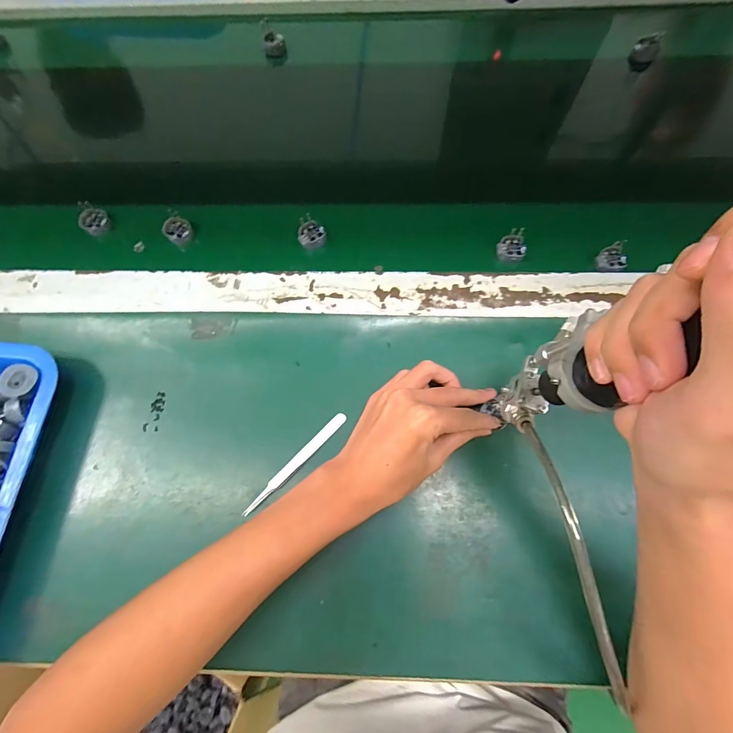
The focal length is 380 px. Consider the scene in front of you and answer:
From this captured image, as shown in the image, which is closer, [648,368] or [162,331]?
[648,368]

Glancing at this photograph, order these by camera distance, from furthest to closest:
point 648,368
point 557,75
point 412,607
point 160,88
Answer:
1. point 160,88
2. point 557,75
3. point 412,607
4. point 648,368

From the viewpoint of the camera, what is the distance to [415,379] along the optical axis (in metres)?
0.310

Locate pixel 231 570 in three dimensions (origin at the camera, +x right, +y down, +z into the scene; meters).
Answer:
(-0.095, 0.144, 0.269)

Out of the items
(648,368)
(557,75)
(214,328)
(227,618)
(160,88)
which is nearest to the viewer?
(648,368)

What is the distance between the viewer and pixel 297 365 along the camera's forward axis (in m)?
0.359

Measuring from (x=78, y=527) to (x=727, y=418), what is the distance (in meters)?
0.430

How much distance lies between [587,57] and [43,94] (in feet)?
4.032

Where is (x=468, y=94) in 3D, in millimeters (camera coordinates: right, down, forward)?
(180, -479, 674)

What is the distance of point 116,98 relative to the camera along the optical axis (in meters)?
1.050

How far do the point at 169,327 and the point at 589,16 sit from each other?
0.718m

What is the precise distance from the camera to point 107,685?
234 mm

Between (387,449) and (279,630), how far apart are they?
0.528 feet

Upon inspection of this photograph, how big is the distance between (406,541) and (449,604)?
0.056 meters

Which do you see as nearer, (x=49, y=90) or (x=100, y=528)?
(x=100, y=528)

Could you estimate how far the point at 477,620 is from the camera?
11.71 inches

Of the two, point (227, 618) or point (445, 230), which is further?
point (445, 230)

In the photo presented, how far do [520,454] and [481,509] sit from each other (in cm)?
6.5

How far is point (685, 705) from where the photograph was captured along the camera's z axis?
206 millimetres

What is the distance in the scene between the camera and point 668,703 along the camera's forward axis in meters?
0.214

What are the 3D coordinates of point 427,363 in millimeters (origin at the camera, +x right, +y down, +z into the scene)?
(51, -2, 317)

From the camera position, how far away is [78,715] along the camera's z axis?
224mm

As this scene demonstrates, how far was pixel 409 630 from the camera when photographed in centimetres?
29.8
